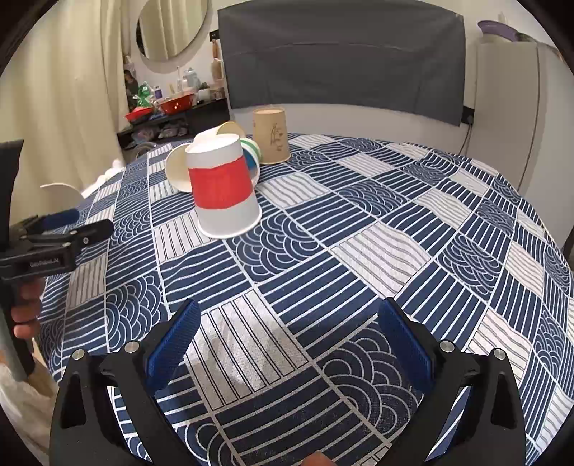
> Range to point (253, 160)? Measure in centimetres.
about 25.1cm
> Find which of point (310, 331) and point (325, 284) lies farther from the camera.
point (325, 284)
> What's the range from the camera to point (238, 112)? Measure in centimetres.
about 99.8cm
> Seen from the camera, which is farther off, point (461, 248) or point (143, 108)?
point (143, 108)
